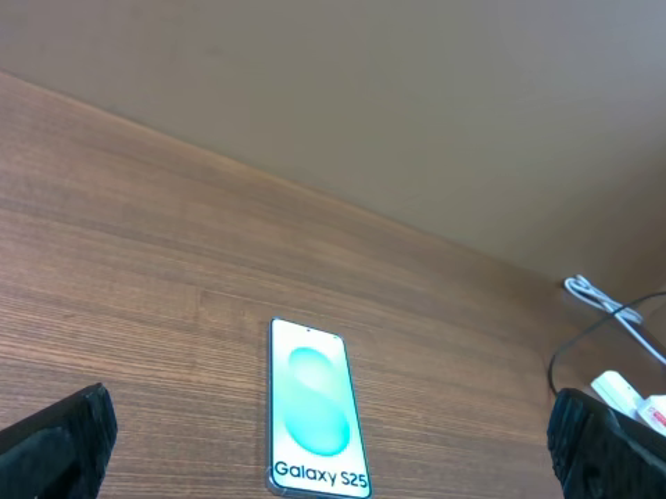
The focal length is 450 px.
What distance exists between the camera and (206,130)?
578mm

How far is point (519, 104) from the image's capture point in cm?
64.0

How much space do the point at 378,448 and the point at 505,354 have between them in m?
0.279

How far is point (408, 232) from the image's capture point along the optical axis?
2.321 ft

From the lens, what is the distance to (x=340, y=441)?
1.006 ft

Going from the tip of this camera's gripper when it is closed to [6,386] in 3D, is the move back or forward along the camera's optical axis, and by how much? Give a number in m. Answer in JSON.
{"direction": "forward", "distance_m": 0.143}

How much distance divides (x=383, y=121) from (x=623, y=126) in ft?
1.295

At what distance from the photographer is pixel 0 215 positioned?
0.331 m

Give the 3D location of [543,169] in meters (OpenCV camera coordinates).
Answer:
(0.338, -0.128, 0.715)

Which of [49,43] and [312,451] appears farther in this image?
[49,43]

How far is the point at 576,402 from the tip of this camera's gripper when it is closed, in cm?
4.8

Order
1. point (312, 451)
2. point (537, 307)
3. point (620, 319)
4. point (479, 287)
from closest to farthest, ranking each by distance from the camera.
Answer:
point (312, 451), point (479, 287), point (537, 307), point (620, 319)

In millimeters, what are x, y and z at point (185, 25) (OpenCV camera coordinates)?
(-165, -251, 503)

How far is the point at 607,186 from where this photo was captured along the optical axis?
2.495 ft

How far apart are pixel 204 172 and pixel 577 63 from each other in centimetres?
52.8

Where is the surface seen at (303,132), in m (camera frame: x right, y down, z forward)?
(-0.040, -0.157, 0.604)

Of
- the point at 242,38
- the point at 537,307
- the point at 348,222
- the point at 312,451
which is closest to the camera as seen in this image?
the point at 312,451

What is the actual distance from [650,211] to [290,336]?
778mm

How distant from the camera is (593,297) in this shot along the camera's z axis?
873mm

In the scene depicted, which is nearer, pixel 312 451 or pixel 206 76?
pixel 312 451

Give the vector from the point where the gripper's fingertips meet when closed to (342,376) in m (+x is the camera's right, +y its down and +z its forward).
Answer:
(0.007, 0.067, 0.263)

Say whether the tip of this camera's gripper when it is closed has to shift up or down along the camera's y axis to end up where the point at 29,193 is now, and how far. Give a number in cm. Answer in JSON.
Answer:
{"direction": "up", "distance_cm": 7.9}

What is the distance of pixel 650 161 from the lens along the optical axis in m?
0.744

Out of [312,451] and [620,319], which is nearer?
[312,451]

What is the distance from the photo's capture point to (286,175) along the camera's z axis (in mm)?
637

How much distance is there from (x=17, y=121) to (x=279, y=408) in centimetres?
37.6

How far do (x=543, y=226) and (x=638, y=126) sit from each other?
0.691 feet
